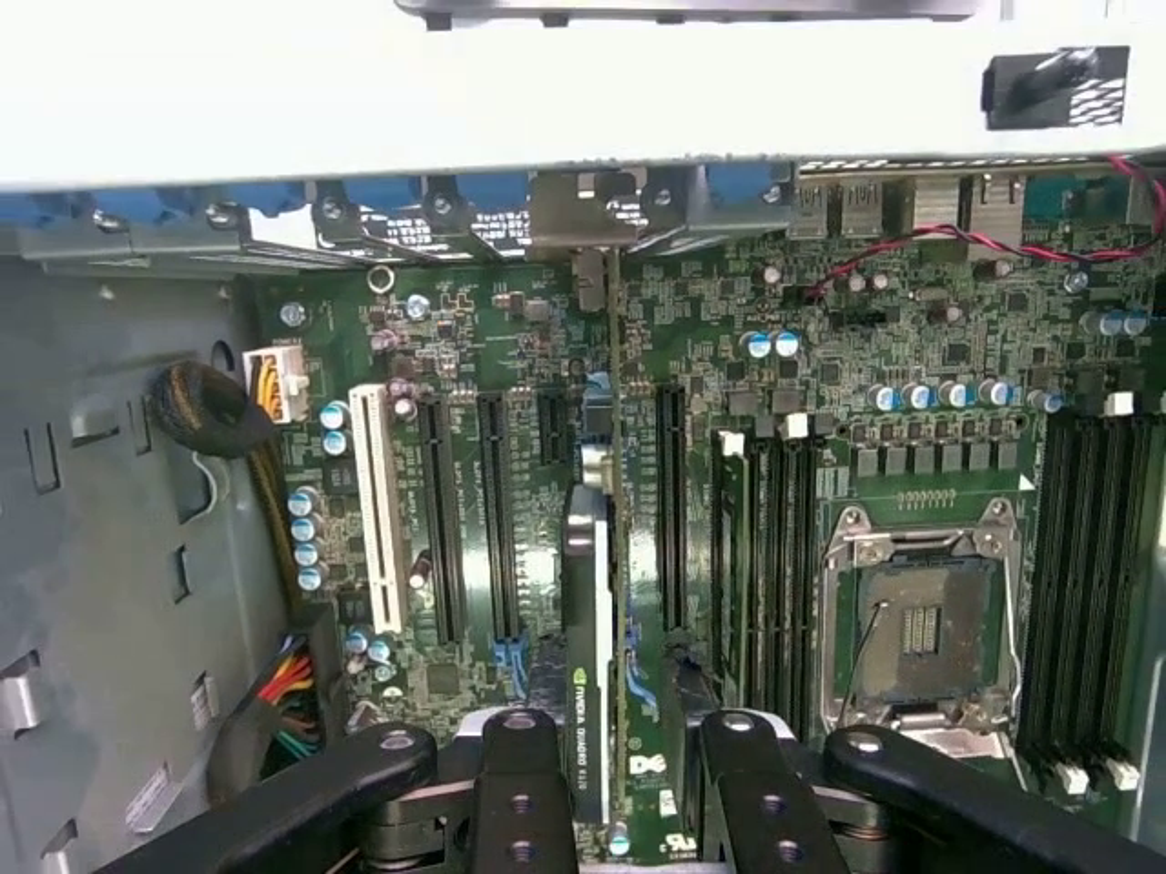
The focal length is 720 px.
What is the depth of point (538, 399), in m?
0.242
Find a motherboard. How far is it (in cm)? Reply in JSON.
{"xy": [877, 505], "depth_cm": 26.2}
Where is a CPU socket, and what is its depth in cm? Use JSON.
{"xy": [924, 592], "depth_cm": 26.8}
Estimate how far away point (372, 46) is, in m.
0.088
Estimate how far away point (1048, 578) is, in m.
0.268
